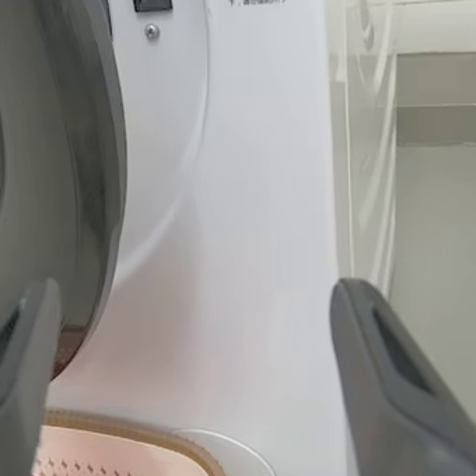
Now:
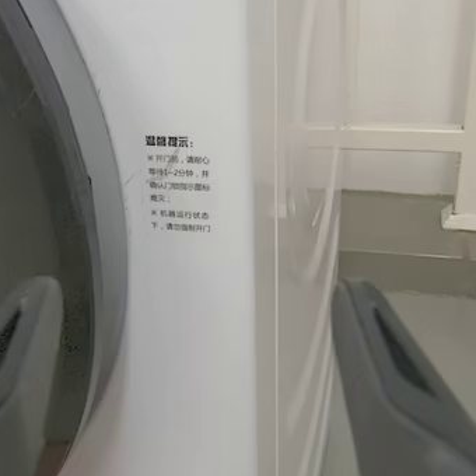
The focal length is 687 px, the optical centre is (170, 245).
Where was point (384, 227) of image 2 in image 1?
[438, 83]
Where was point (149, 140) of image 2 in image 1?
out of view
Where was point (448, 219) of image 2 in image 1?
out of view
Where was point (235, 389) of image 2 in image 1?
[313, 162]
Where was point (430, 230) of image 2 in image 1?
out of view
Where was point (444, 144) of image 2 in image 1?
out of view
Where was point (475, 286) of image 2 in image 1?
out of view
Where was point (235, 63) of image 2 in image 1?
out of view
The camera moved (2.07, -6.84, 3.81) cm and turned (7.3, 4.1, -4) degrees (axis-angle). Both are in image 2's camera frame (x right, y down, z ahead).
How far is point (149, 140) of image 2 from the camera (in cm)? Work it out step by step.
Same point in image 1: out of view, so can't triangulate
Depth by eye ≈ 31.6 cm
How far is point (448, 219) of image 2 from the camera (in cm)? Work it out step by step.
Same point in image 1: out of view, so can't triangulate
Depth by eye ≈ 122.9 cm
